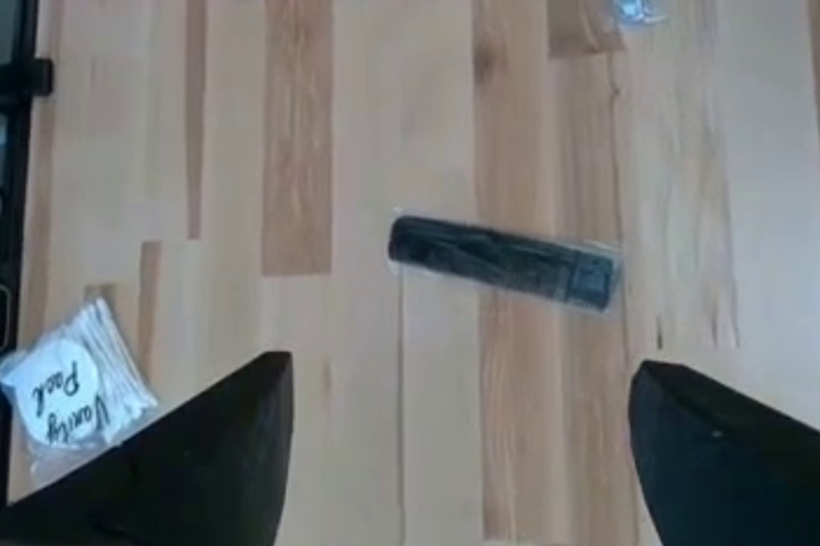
which direction should the robot hand go, and how much, to face the white packet straight on
=> 7.9 in to the left and 7.3 in down
How far ahead, along the approach direction, is the white packet from the gripper fingers?
=> 12.0 in
